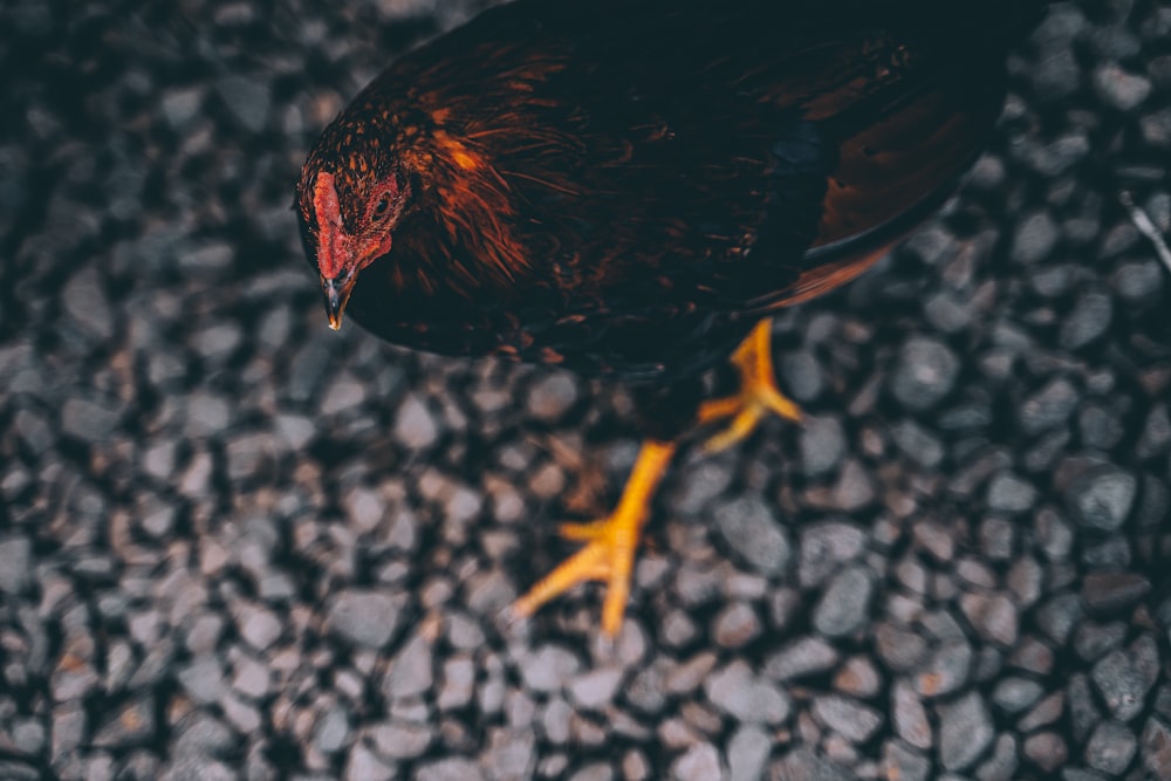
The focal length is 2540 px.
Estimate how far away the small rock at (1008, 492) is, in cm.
121.7
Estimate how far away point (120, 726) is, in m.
1.194
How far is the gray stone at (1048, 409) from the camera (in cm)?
122.4
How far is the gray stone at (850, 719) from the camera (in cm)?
119.0
